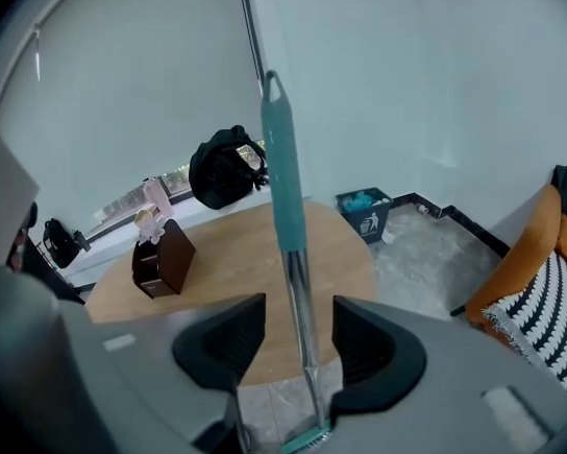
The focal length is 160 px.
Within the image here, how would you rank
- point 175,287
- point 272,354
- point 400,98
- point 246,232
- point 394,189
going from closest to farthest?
point 272,354
point 175,287
point 246,232
point 400,98
point 394,189

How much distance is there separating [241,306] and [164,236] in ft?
1.153

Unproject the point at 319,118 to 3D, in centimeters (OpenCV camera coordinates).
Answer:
(16.1, -51.0, 63.3)

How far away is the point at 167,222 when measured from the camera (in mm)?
340

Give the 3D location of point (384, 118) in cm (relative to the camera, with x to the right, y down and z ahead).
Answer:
(53.8, -59.3, 64.6)

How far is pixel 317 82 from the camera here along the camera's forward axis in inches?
21.11

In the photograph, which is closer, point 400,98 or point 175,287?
point 175,287

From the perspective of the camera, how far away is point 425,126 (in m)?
0.677

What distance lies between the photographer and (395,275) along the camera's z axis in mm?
655

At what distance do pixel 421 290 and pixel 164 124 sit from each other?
1.616m

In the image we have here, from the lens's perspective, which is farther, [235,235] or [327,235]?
[235,235]

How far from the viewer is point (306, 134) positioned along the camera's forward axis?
0.670m

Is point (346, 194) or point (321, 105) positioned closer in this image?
point (321, 105)

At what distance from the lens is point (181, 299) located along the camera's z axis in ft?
1.021

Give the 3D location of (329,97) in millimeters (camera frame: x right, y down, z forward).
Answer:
(203, -600, 579)

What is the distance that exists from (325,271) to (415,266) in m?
0.711

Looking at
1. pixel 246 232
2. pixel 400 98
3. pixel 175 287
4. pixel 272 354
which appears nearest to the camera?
pixel 272 354

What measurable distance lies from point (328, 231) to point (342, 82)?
2.357 ft

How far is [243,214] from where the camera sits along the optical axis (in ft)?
1.771

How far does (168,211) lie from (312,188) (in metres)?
0.888

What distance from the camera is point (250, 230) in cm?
45.4

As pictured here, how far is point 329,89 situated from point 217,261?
2.707 ft

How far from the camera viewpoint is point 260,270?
32.8 cm
